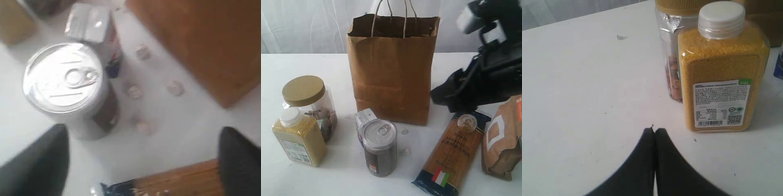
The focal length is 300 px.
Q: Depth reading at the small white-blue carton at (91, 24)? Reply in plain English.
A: In camera coordinates, the small white-blue carton at (91, 24) has a depth of 317 mm.
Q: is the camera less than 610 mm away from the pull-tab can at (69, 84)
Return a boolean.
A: True
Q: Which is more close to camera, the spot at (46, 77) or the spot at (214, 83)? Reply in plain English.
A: Between the spot at (46, 77) and the spot at (214, 83), the one that comes first in depth is the spot at (46, 77).
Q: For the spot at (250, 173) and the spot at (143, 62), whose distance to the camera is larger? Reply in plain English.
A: Of the spot at (250, 173) and the spot at (143, 62), the more remote from the camera is the spot at (143, 62).
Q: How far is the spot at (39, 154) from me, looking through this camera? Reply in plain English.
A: The depth of the spot at (39, 154) is 110 mm.
